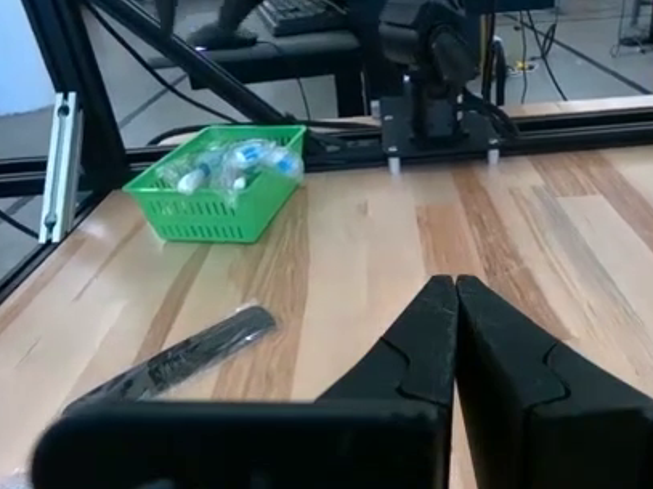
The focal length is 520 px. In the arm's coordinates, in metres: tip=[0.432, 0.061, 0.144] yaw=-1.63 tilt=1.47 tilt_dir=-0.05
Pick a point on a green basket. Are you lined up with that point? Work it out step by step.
Green basket: at (188, 218)
Spot straight below the gripper: below the image
Error right in the image ~ -0.199 m
Error up in the image ~ 0.289 m
Image right, in the arm's axes = (cos(yaw), sin(yaw)) = (cos(-1.63), sin(-1.63)) = (-0.059, -0.998)
Image up, in the arm's axes = (-sin(yaw), cos(yaw)) = (0.998, -0.059)
Move = error right * image right + error up * image up = -0.199 * (-0.059, -0.998) + 0.289 * (0.998, -0.059) = (0.300, 0.182) m
New position = tip + move = (0.432, 0.061) + (0.300, 0.182) = (0.732, 0.243) m
Distance to move = sqrt(0.300**2 + 0.182**2) = 0.351 m
Lined up (within 0.02 m)? 0.351 >= 0.02, so no
